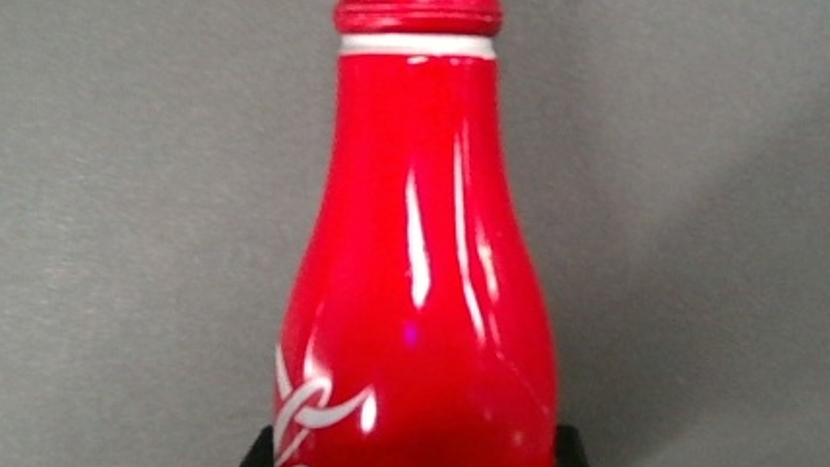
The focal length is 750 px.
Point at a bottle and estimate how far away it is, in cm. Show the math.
Position in the image: (415, 365)
Edge pixels: (291, 294), (540, 294)
Size in the image = 540 - 291 = 249 px
Physical size ≈ 3.9 cm
Distance from the camera = focal length * physical size / size in the image = 750 * 3.9 / 249 = 11.7 cm
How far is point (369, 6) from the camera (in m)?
0.11
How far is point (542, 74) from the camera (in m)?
0.15
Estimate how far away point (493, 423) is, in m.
0.11
